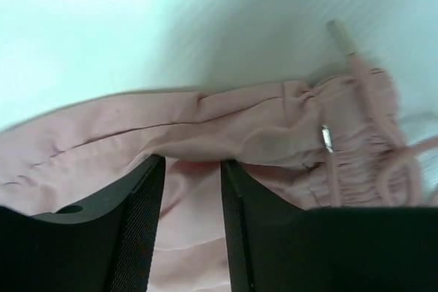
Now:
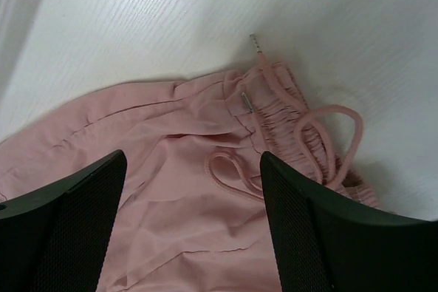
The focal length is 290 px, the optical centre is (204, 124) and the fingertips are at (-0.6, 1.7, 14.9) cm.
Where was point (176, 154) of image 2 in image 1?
[195, 198]
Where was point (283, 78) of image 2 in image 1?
[387, 99]
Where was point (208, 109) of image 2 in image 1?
[261, 140]
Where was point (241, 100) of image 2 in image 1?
[317, 132]
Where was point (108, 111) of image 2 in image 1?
[91, 136]
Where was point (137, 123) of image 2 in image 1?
[138, 152]
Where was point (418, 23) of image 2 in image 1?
out of view
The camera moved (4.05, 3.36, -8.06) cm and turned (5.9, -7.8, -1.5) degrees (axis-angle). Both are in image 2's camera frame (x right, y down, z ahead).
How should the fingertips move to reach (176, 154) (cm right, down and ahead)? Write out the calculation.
Same point in image 1: (195, 198)
Lens distortion: small
Corrected for the turn = (195, 198) rotated by (-5.9, 7.8, 1.5) degrees = (233, 232)
Shift in y = 232 - 154 = 78 px
Pixels from centre = 232 - 124 = 108 px
Depth = (focal length * move down - pixels from centre * move ahead) / shift = (290 * 3.36 - 108 * (-8.06)) / 78 = (974.4 - (-870.48)) / 78 = 1844.88 / 78 = 23.7 cm
Right of the camera = (x - centre x) * depth / focal length = (176 - 204) * 23.7 / 290 = -2.3 cm
Down from the camera = (y - centre y) * depth / focal length = (154 - 124) * 23.7 / 290 = 2.5 cm
From the fingertips = (right, down, depth) - fingertips = (-2.3, 2.5, 23.7) - (-0.6, 1.7, 14.9) = (-1.7, 0.8, 8.8) cm
Is that point where the fingertips would close? no
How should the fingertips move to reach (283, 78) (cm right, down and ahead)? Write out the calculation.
Same point in image 1: (387, 99)
Lens distortion: small
Corrected for the turn = (387, 99) rotated by (-5.9, 7.8, 1.5) degrees = (447, 134)
Shift in x = 447 - 283 = 164 px
Pixels from centre = 447 - 204 = 243 px
Depth = (focal length * move right - pixels from centre * move ahead) / shift = (290 * 4.05 - 243 * (-8.06)) / 164 = (1174.5 - (-1958.58)) / 164 = 3133.08 / 164 = 19.1 cm
Right of the camera = (x - centre x) * depth / focal length = (283 - 204) * 19.1 / 290 = 5.2 cm
Down from the camera = (y - centre y) * depth / focal length = (78 - 124) * 19.1 / 290 = -3.0 cm
From the fingertips = (right, down, depth) - fingertips = (5.2, -3.0, 19.1) - (-0.6, 1.7, 14.9) = (5.8, -4.7, 4.2) cm
Is that point where the fingertips would close? no
